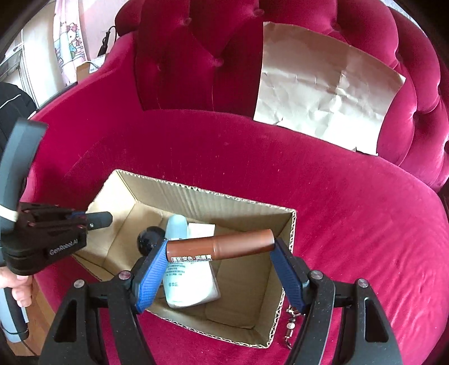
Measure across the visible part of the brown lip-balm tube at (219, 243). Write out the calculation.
True span ≈ 1.6 cm
Endpoints: (218, 235), (222, 259)
Span in the image = sqrt((222 - 218)^2 + (259 - 235)^2) = 24 px
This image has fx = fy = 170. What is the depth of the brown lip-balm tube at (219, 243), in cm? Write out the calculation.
Distance = focal length * true span / span in the image = 170 * 1.6 / 24 = 11.3 cm
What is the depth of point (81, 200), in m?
0.248
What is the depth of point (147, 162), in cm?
29.3
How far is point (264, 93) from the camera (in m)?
0.324
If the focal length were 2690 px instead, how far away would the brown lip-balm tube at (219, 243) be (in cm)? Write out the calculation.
Distance = focal length * true span / span in the image = 2690 * 1.6 / 24 = 179.3 cm
